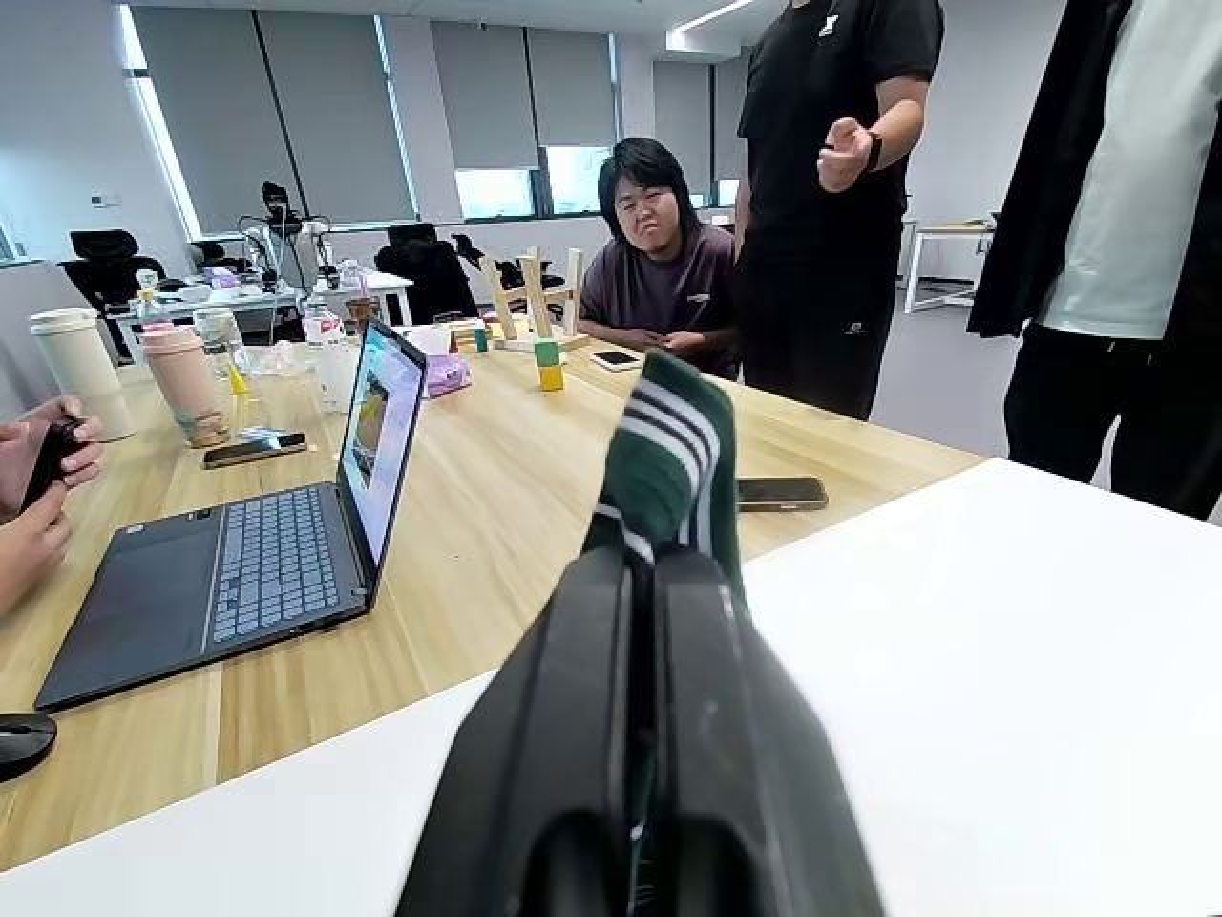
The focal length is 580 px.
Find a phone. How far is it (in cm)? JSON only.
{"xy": [287, 444], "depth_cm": 84.3}
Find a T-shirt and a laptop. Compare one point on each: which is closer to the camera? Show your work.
T-shirt: pixel (631, 291), depth: about 140.7 cm
Laptop: pixel (201, 587), depth: about 53.3 cm
Compare the depths: 53.3 < 140.7
Answer: laptop
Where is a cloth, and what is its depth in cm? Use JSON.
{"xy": [1075, 383], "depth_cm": 95.7}
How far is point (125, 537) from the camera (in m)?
0.615
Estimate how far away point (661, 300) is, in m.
1.376
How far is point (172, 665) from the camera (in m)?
0.445
